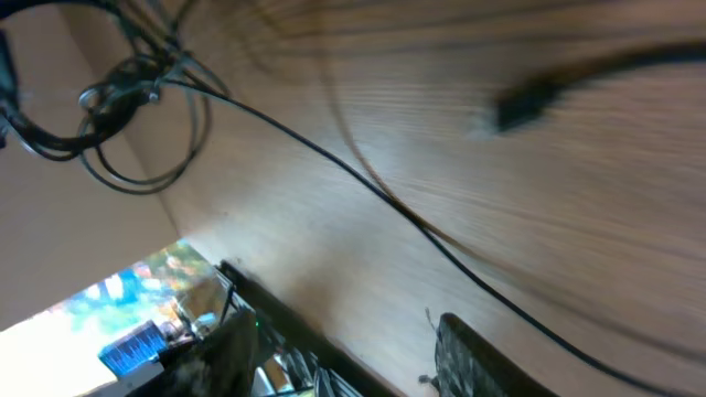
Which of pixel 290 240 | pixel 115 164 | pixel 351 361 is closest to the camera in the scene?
pixel 290 240

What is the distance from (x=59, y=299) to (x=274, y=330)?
652 mm

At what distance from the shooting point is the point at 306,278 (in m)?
0.383

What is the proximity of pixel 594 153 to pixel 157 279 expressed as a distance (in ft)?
9.293

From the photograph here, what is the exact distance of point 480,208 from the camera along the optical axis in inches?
6.52

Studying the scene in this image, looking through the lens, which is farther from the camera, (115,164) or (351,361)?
(115,164)

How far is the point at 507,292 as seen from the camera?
177 mm

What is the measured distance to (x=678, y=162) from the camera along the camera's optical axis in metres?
0.104

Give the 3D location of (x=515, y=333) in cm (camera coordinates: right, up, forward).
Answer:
(8.7, -7.2, 18.7)

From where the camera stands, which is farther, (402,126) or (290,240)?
(290,240)

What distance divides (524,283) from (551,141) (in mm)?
73

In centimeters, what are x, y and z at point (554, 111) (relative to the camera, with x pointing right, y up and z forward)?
(7.0, 2.9, 12.2)

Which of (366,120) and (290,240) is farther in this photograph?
(290,240)

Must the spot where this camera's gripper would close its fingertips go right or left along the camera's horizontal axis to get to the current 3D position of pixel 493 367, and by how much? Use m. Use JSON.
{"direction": "right", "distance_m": 0.026}

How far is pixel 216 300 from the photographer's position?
239.8cm

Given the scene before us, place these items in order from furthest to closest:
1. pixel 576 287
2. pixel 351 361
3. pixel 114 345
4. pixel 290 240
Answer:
pixel 114 345 → pixel 351 361 → pixel 290 240 → pixel 576 287

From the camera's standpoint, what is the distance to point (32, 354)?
215.6 cm

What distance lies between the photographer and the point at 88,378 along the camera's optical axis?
2.343m

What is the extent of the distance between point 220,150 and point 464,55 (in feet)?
1.050

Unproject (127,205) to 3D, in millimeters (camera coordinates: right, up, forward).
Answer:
(-534, -20, 854)

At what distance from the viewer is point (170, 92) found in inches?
17.02

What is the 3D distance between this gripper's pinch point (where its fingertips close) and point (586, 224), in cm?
9.9

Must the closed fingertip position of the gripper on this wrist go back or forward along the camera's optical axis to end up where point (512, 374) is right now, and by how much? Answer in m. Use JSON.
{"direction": "back", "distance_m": 0.033}

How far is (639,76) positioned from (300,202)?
241 mm

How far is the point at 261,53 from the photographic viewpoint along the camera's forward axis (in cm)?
24.1

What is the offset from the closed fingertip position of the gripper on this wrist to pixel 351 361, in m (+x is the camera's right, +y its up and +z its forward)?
(0.002, -0.148, 0.303)

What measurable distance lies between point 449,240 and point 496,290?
0.034 m
